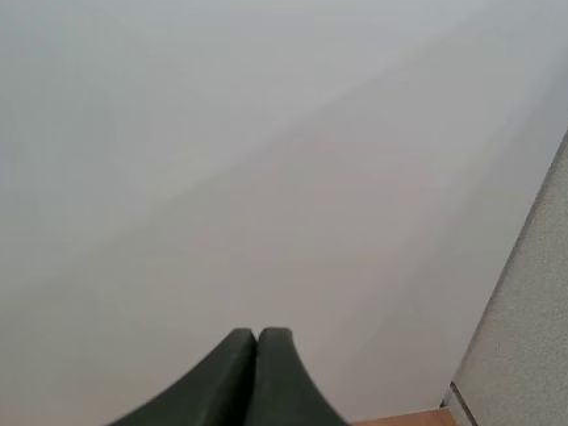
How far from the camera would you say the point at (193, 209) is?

433 mm

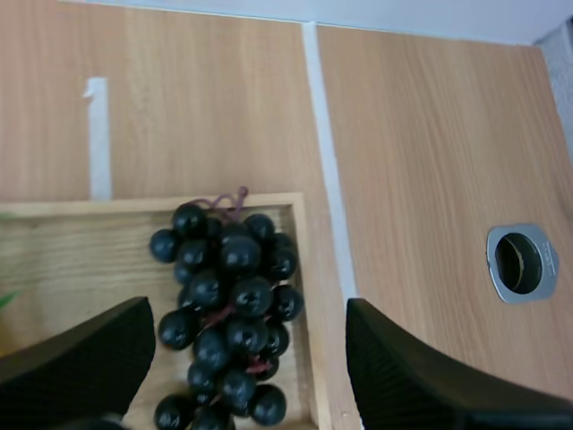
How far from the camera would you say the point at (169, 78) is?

252 mm

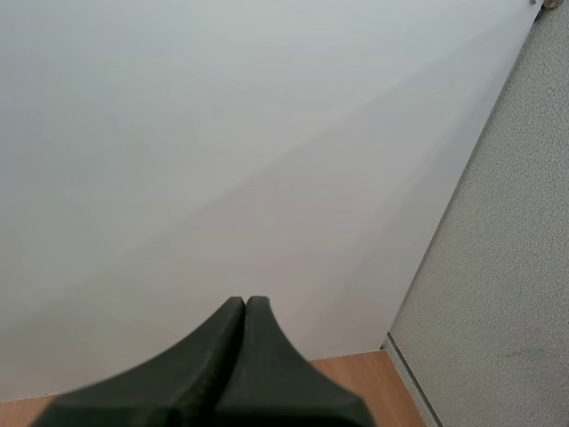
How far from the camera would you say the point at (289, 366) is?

68 mm

